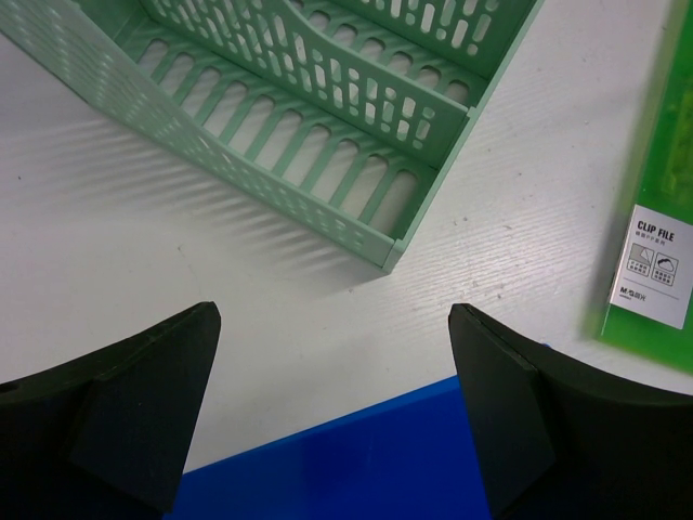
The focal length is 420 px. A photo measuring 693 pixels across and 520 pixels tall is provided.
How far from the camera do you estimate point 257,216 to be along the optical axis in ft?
0.964

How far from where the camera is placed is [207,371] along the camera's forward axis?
14.0 centimetres

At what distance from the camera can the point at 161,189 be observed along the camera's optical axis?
0.298 m

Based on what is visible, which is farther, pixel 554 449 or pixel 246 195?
pixel 246 195

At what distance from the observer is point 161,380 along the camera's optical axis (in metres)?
0.106

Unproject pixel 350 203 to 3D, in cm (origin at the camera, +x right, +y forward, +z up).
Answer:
(0.1, 29.3, 4.3)

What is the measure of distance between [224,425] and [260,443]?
26 mm

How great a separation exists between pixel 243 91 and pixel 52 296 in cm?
19.6

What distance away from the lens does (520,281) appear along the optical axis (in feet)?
0.935

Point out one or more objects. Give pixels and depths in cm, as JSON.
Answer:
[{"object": "blue folder", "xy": [357, 460], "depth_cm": 26.7}, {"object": "mint-green file rack", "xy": [326, 130], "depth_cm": 30.1}]

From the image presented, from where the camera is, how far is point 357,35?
31.2cm

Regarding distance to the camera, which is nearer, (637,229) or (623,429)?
(623,429)

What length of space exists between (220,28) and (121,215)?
0.467 ft

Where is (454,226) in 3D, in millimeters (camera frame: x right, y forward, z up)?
(72, 291, 27)

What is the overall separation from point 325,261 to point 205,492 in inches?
6.54

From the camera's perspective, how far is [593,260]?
11.27 inches

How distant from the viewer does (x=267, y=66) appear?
0.928 feet
